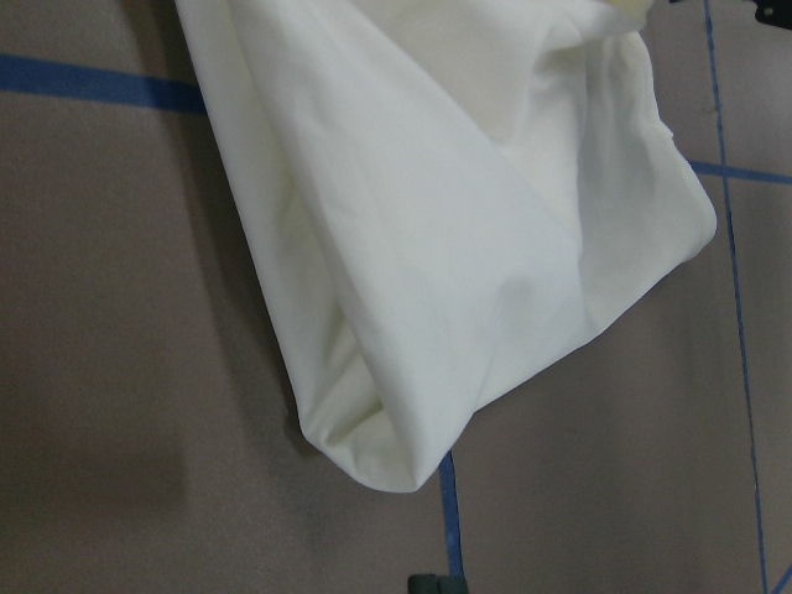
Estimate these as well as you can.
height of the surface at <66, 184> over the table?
approximately 0.0 centimetres

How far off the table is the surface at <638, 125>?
approximately 1.9 centimetres

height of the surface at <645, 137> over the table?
approximately 1.9 centimetres

